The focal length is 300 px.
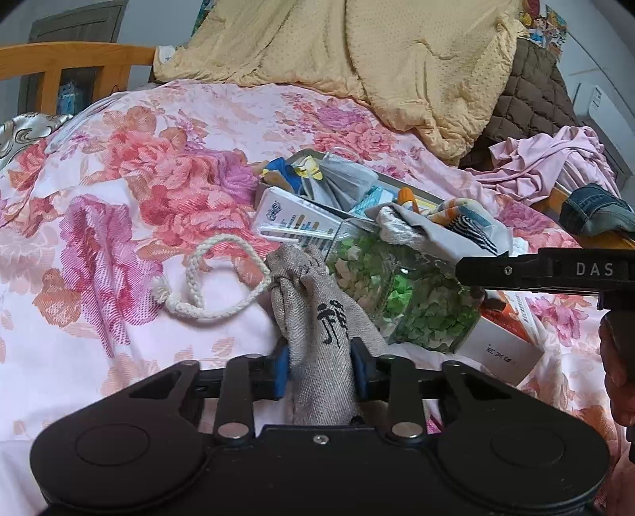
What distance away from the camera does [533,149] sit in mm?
609

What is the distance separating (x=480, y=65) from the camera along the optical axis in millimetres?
701

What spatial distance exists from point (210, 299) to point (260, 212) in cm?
12.8

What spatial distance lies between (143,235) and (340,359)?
0.173 metres

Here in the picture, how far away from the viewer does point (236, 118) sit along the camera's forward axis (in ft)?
1.907

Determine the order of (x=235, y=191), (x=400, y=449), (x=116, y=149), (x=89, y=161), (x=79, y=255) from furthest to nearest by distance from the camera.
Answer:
1. (x=235, y=191)
2. (x=116, y=149)
3. (x=89, y=161)
4. (x=79, y=255)
5. (x=400, y=449)

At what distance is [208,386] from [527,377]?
0.290m

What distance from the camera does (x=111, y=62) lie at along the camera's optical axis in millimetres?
402

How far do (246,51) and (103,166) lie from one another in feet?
2.932

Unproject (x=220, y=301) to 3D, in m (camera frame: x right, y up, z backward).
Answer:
(-0.059, -0.016, -0.166)

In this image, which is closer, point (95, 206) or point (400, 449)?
point (400, 449)

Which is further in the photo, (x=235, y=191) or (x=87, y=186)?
(x=235, y=191)

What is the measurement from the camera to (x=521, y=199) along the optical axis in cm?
59.6

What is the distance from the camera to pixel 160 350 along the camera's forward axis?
0.451 feet

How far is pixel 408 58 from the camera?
880mm

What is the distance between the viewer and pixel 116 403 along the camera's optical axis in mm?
60

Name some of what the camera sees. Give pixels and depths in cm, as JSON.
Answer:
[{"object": "white box", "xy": [294, 222], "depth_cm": 27.7}, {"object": "yellow blanket", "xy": [381, 60], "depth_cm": 85.3}, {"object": "grey linen drawstring pouch", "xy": [318, 314], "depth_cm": 13.8}]

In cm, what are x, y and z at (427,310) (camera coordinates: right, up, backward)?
(8.6, -2.9, -22.9)
